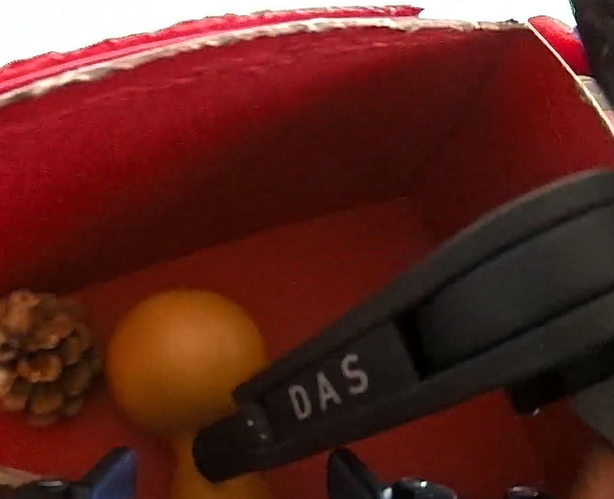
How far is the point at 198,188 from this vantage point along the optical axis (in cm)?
18.5

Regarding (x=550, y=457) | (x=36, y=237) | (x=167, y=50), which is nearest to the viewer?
(x=167, y=50)

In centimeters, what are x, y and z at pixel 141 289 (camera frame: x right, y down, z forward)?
(-7.3, 1.7, 22.0)

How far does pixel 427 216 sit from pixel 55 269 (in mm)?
186

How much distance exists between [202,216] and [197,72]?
83 mm

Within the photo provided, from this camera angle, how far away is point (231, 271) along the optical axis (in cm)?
23.6

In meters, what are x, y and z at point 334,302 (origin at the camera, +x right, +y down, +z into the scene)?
(0.013, 0.025, 0.243)

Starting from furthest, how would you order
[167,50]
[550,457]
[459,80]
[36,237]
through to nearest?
[550,457], [459,80], [36,237], [167,50]

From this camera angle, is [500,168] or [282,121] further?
[500,168]

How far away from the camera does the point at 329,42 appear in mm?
145

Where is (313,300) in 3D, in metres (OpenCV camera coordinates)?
(0.003, 0.024, 0.240)

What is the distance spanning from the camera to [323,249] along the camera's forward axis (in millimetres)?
254

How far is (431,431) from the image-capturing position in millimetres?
225

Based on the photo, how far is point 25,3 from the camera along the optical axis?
297 millimetres

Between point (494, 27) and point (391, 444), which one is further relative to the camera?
point (391, 444)

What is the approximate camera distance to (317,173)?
0.706 ft

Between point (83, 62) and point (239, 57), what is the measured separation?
0.04 m

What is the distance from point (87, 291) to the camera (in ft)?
0.70

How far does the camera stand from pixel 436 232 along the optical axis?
0.27 m

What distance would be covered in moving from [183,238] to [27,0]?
0.24 metres

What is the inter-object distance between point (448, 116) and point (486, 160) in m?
0.03

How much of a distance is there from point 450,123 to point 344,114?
62mm

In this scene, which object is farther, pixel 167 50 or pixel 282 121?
pixel 282 121
